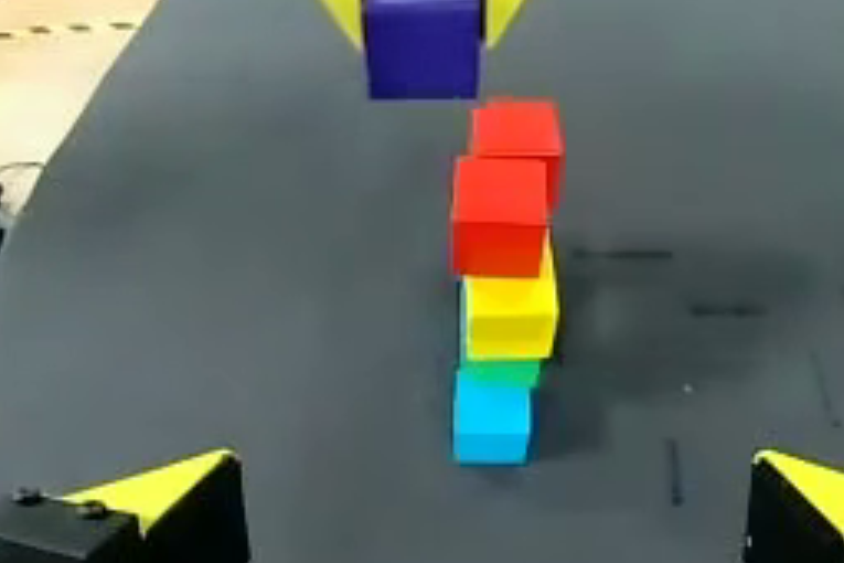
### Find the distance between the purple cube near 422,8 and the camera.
171 millimeters

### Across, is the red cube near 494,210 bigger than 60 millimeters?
no

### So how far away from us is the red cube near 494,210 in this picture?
226 millimeters

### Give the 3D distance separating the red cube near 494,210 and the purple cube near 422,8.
76 millimeters

